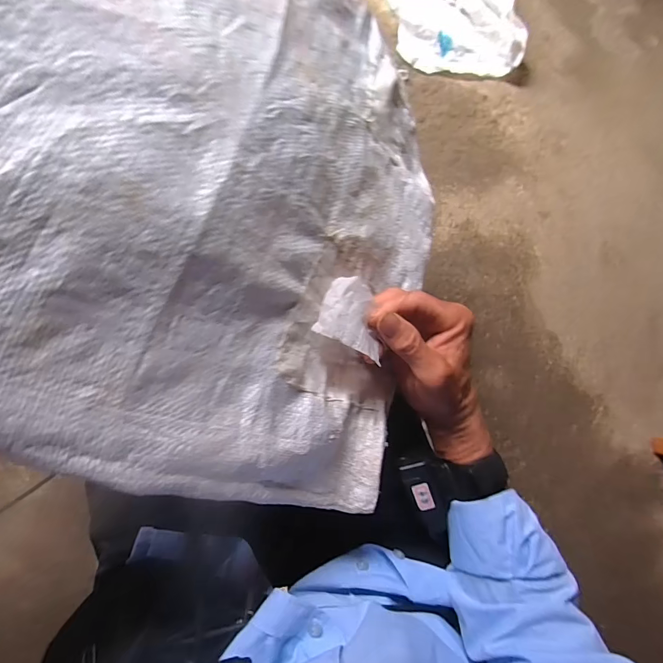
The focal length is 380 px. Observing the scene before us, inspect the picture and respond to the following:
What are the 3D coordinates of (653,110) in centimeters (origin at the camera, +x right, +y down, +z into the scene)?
(71.5, -49.0, 83.9)

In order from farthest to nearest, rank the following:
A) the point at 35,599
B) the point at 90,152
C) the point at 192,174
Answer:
the point at 35,599 > the point at 192,174 > the point at 90,152

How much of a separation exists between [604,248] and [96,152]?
0.944 m

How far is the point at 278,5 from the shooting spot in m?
0.273

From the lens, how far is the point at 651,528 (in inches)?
29.27

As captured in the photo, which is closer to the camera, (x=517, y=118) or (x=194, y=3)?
(x=194, y=3)

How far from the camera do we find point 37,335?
17.2cm

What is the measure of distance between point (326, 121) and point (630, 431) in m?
0.841

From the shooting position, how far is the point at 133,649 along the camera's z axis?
0.281m

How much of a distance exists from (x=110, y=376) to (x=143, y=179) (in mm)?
101

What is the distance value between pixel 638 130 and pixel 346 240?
3.022 ft

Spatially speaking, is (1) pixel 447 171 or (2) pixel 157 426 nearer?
(2) pixel 157 426

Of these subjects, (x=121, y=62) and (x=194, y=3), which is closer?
(x=121, y=62)

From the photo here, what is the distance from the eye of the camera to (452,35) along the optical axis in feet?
2.736

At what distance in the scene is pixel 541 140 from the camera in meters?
0.836

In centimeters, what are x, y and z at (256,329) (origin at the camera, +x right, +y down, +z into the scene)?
(-4.9, -0.1, 25.0)

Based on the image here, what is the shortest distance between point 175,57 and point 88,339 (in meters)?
0.160

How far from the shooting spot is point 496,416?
0.757m

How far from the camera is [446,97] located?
83.5 centimetres

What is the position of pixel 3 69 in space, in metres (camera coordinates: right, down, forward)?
(-0.142, -0.113, 0.163)

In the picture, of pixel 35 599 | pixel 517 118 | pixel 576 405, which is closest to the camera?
pixel 35 599

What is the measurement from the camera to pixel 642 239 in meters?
0.789

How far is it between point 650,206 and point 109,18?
39.26 inches
